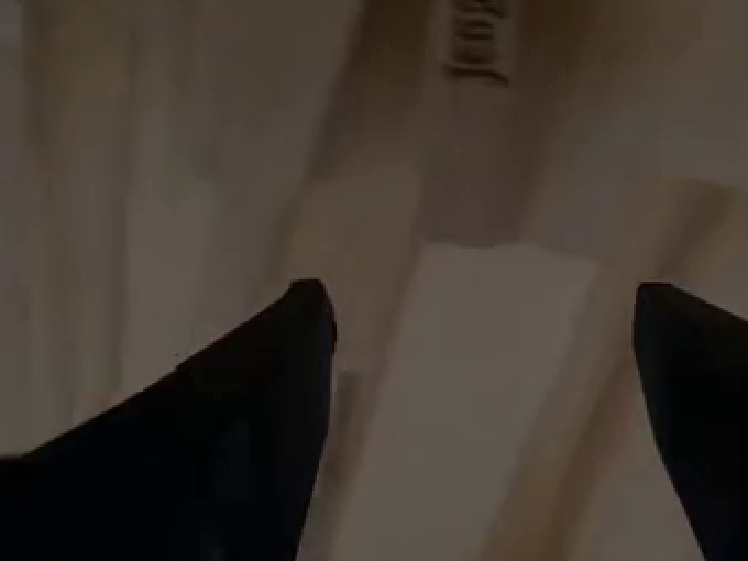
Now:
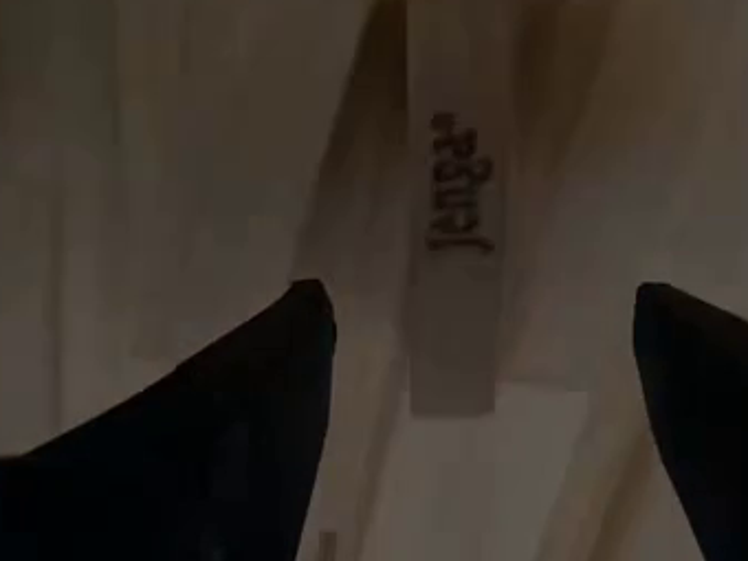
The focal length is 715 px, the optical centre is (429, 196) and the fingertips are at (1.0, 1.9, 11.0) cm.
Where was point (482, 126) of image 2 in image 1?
out of view
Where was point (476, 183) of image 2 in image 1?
[495, 17]
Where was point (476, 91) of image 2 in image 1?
out of view
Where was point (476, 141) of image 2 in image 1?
out of view
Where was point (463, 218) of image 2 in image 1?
[481, 51]
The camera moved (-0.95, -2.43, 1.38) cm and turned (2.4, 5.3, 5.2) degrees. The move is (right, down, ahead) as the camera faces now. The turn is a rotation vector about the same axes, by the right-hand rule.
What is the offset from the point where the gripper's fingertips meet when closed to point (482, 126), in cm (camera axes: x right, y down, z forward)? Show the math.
Match in image 1: out of view, so can't triangulate
Depth by eye ≈ 10.4 cm
Right of the camera = (x - centre x) × depth / focal length = (482 - 429) × 10.4 / 715 = 0.8 cm
Down from the camera = (y - centre y) × depth / focal length = (126 - 196) × 10.4 / 715 = -1.0 cm
Offset = (right, down, depth) - fingertips = (0.8, -1.0, 10.4) - (1.0, 1.9, 11.0) = (-0.2, -2.9, -0.6) cm
Would the fingertips close on that exact spot? no
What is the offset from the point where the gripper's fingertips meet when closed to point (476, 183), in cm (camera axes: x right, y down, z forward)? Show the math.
Match in image 1: (495, 17)
Lens distortion: small
Without the rotation = (495, 17) rotated by (-2.4, -5.3, -5.2) degrees = (414, 47)
Shift in y = 47 - 183 = -136 px
Pixels from centre = 47 - 196 = -149 px
Depth = (focal length × move down - pixels from centre × move ahead) / shift = (715 × (-2.43) - (-149) × 1.38) / (-136) = (-1737.45 - (-205.62)) / (-136) = -1531.83 / (-136) = 11.3 cm
Right of the camera = (x - centre x) × depth / focal length = (476 - 429) × 11.3 / 715 = 0.7 cm
Down from the camera = (y - centre y) × depth / focal length = (183 - 196) × 11.3 / 715 = -0.2 cm
Offset = (right, down, depth) - fingertips = (0.7, -0.2, 11.3) - (1.0, 1.9, 11.0) = (-0.3, -2.1, 0.3) cm
Would the fingertips close on that exact spot? no
